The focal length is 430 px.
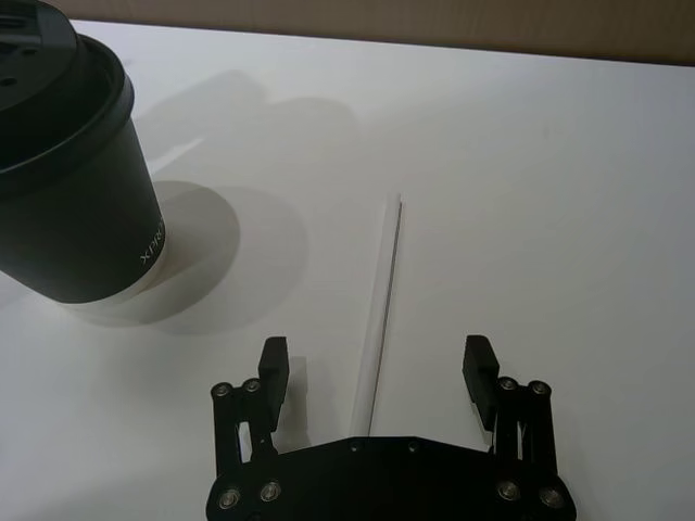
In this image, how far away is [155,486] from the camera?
159 mm

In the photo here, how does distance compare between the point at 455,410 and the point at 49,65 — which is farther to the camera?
the point at 455,410

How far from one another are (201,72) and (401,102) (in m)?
0.151

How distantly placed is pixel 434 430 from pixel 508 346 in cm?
5.3

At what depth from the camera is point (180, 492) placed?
0.159 m

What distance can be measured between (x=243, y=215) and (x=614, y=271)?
201 millimetres

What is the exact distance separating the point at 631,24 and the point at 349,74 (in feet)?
0.711

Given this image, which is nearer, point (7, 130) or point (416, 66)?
point (7, 130)

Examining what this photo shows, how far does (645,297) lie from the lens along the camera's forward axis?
8.47 inches

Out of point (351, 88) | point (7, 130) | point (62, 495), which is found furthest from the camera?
point (351, 88)

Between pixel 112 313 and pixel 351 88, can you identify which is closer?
pixel 112 313

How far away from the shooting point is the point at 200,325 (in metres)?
0.197

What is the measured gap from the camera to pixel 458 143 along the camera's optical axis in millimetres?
278

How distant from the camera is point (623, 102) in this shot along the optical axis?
0.312 meters

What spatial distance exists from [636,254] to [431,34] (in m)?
0.230

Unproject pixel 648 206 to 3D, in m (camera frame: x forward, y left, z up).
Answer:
(0.253, -0.179, 0.032)

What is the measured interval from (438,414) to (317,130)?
0.626ft

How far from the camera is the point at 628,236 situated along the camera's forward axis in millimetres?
239

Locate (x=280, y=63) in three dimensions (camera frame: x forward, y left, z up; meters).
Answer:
(0.327, 0.053, 0.152)

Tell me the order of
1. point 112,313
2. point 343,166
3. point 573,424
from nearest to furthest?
point 573,424, point 112,313, point 343,166

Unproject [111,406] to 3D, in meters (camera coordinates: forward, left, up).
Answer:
(0.175, 0.099, -0.060)

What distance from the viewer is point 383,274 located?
0.217 metres

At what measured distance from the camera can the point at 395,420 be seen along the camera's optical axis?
0.584ft
